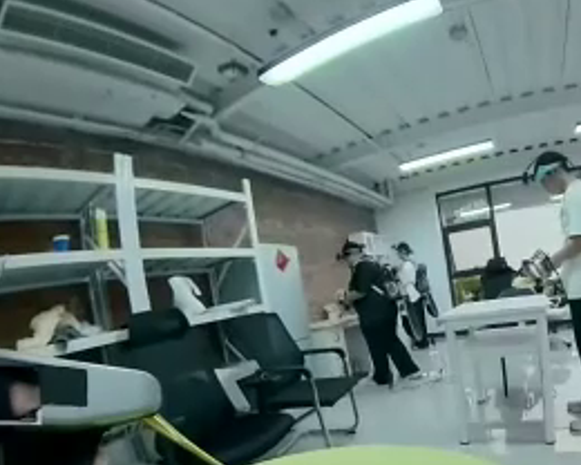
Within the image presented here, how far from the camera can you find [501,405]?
205.4cm

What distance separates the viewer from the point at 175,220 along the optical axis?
3.191 metres

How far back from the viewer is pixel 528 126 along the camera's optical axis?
4359 mm

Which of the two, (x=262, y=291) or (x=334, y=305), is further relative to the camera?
(x=334, y=305)

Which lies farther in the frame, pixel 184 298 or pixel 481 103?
pixel 481 103

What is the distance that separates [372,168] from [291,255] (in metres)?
3.006

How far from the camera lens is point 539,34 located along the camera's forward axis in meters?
2.593

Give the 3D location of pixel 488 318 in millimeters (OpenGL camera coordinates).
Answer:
(1073, -432, -1603)

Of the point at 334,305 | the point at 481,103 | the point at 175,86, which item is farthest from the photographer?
the point at 334,305

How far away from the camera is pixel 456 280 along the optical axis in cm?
510.2

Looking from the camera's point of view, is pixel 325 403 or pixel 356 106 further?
pixel 356 106

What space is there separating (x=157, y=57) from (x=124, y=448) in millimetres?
2816

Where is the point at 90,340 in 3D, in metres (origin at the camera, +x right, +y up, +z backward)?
(-1.100, -0.511, -1.734)

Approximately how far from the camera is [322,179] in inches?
197.98

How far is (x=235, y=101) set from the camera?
3261 mm

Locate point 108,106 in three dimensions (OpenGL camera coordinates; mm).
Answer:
(-1429, 1022, -2714)

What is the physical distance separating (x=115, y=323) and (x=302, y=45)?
2369 millimetres

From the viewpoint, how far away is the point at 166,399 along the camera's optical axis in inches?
66.64

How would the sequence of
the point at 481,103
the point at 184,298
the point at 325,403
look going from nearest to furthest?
1. the point at 325,403
2. the point at 184,298
3. the point at 481,103

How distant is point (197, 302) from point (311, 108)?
2.619m

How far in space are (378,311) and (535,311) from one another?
2.155 metres

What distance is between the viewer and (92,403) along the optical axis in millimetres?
170

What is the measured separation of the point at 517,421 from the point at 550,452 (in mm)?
504
